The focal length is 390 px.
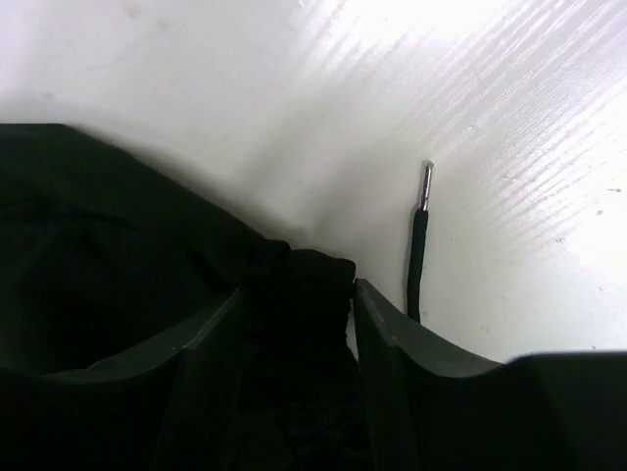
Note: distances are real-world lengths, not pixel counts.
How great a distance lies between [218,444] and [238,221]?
8.2 cm

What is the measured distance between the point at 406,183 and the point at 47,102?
156mm

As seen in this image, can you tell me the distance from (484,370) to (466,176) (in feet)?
0.273

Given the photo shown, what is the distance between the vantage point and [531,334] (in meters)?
0.150

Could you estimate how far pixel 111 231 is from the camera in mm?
157

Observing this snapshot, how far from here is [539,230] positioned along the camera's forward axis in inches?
5.19

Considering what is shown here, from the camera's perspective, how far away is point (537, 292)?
0.142 m

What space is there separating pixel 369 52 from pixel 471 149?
0.046 meters

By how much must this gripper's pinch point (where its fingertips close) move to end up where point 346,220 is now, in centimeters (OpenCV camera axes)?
(1.7, -2.6, 0.2)

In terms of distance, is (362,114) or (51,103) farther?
(51,103)

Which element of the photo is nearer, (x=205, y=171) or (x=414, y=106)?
(x=414, y=106)

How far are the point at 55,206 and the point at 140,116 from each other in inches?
2.01

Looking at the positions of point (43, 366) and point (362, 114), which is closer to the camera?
point (362, 114)

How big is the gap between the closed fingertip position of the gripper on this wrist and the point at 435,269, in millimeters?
52

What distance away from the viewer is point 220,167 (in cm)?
15.6

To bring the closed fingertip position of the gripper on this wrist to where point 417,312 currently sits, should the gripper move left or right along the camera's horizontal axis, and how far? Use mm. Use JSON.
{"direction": "right", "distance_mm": 46}

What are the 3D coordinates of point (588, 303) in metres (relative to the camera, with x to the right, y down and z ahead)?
(0.099, 0.024, 0.138)

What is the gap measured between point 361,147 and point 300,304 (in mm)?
63

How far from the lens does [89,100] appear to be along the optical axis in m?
0.159

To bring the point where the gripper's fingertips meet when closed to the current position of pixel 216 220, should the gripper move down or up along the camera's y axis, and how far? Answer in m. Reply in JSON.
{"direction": "up", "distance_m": 0.026}

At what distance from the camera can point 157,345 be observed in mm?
85

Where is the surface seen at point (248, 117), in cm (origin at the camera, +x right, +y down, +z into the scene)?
(-2.5, -4.5, 14.4)

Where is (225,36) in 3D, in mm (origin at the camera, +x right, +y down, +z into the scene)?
(-31, -70, 133)

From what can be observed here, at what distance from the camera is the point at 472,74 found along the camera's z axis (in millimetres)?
117

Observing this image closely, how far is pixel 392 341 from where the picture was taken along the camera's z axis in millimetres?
85
